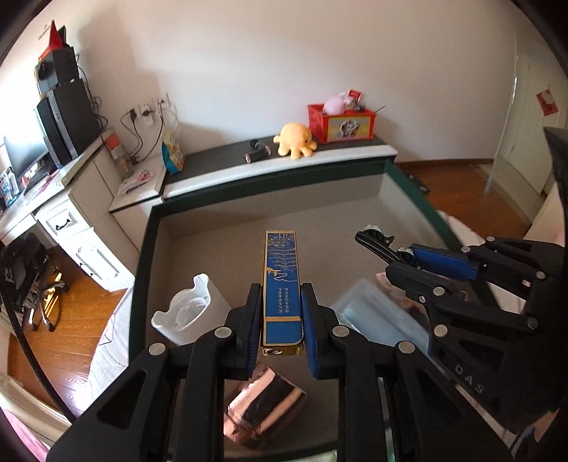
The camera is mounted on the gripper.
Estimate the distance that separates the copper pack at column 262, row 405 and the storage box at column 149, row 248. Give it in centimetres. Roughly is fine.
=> ~18 cm
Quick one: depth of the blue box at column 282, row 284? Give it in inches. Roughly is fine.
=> ~4 in
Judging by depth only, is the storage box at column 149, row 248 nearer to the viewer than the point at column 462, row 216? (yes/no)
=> Yes
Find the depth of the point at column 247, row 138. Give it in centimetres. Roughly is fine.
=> ~115 cm
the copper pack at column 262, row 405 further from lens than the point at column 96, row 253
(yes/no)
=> No
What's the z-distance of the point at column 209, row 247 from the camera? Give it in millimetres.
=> ~237 mm
